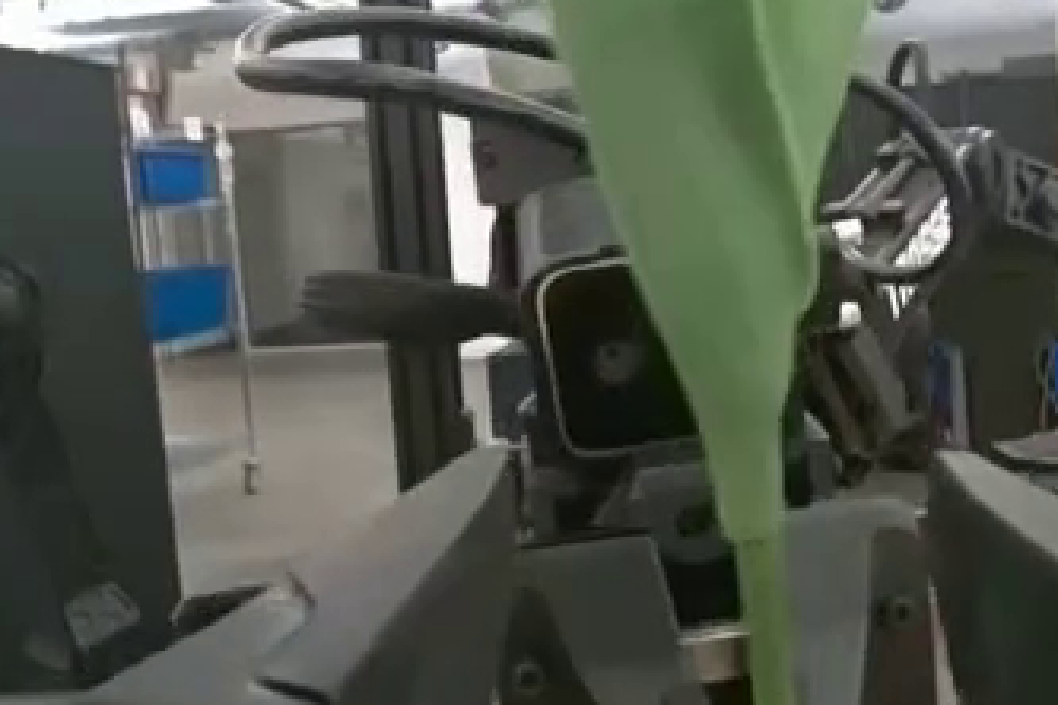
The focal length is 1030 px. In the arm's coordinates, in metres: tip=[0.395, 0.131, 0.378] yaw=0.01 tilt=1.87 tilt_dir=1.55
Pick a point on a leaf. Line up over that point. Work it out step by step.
Leaf: at (671, 87)
Where the gripper would land: (728, 487)
Error right in the picture ≈ -0.002 m
Error up in the picture ≈ 0.008 m
Picture right, in the arm's axes = (cos(yaw), sin(yaw)) = (cos(0.01), sin(0.01)) = (1.000, 0.010)
Picture up, in the arm's axes = (-sin(yaw), cos(yaw)) = (-0.010, 1.000)
Move = error right · picture right + error up · picture up = -0.002 · (1.000, 0.010) + 0.008 · (-0.010, 1.000) = (-0.002, 0.008) m
Target = tip + move = (0.395, 0.131) + (-0.002, 0.008) = (0.393, 0.139) m
Distance to move = √((-0.002)² + 0.008²) = 0.008 m
Lined up already (within 0.02 m)? 0.008 < 0.02, so yes
